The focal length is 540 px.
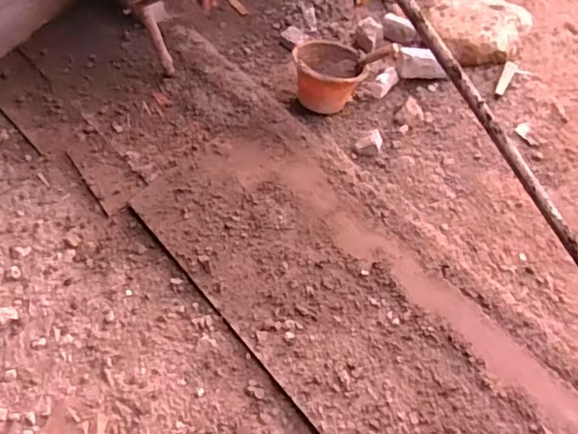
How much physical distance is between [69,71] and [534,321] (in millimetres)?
1652

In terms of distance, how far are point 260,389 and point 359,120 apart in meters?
0.906

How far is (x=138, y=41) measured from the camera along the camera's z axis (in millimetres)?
1865

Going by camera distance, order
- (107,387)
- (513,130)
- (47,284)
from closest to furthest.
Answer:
(107,387) < (47,284) < (513,130)

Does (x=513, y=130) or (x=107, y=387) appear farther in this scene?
(x=513, y=130)

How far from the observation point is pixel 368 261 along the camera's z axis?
143.6cm

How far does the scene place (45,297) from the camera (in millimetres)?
1477

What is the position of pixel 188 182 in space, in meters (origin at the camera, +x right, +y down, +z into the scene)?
(-0.303, -0.106, 1.604)

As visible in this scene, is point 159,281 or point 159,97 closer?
point 159,281

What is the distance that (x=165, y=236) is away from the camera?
60.15 inches

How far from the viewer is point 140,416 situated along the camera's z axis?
132.7 cm

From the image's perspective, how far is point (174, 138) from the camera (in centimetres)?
170.4

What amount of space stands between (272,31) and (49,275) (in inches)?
45.31

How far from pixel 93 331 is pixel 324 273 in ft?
2.090

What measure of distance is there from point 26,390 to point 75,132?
0.811 m

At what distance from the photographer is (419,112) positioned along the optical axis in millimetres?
1757

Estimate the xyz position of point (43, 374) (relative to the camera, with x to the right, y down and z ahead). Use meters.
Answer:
(-0.638, 0.406, 1.383)

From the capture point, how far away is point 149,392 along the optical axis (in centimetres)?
134.9

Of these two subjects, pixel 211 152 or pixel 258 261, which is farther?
pixel 211 152

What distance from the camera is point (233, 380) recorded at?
4.424 ft

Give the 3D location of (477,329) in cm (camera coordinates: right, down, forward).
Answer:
(45.5, 27.3, 131.8)

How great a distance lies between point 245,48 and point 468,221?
99.6 centimetres

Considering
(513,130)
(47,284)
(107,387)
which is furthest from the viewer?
(513,130)
